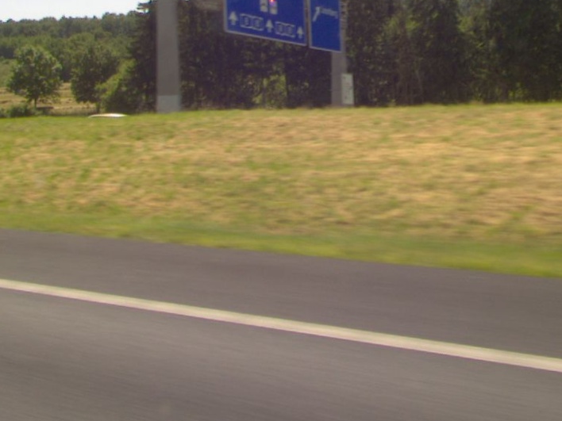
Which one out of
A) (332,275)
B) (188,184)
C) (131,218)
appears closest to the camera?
(332,275)

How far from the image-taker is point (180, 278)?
824 cm

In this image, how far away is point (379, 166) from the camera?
15.8 m

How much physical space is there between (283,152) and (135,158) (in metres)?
3.91

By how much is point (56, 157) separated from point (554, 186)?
1346cm

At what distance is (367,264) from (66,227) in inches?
226

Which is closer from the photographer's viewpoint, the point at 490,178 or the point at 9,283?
the point at 9,283

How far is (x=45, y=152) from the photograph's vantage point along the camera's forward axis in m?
22.0

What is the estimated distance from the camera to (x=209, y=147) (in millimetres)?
20159

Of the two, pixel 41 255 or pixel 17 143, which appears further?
pixel 17 143

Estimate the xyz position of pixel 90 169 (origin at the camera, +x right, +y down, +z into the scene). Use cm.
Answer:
(-456, -96, 1864)

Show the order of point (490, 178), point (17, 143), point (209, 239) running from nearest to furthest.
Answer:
point (209, 239)
point (490, 178)
point (17, 143)

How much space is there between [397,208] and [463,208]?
1151mm

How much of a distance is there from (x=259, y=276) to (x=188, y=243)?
3110mm

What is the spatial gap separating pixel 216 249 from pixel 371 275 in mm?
2637

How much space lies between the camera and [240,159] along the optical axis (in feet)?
59.9

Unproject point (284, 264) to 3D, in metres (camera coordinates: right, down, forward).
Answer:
(0.04, 0.60, 9.14)

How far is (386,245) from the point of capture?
10.5 metres

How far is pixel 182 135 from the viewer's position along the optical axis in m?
22.2

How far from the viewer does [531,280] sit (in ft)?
27.0

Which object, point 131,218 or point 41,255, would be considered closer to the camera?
point 41,255

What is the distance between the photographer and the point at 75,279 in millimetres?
8218

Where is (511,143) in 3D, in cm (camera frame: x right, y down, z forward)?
(483, -134, 1625)
